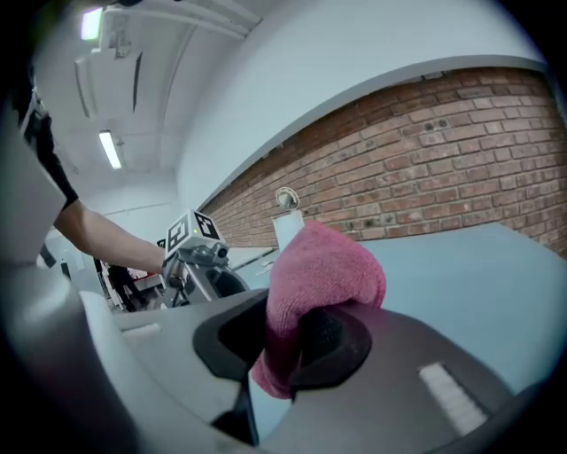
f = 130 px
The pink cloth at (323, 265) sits 3.2 in from the camera.
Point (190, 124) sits 68.2 in from the camera.
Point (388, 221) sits 20.5 in from the camera.
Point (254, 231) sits 47.7 in from the camera.
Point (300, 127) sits 25.4 in from the camera.
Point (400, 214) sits 18.9 in from the camera.
